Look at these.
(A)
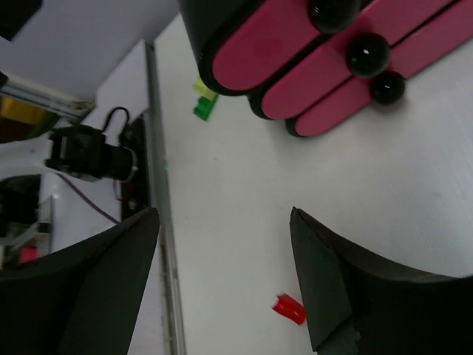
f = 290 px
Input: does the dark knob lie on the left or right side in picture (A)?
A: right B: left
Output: A
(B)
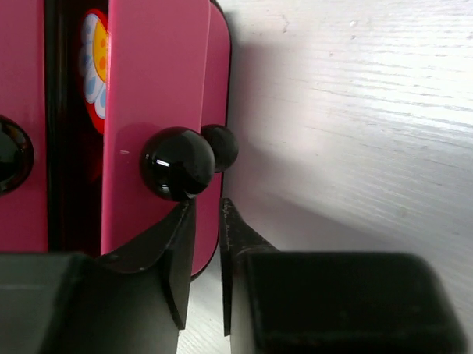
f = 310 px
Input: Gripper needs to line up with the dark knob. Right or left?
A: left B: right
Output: A
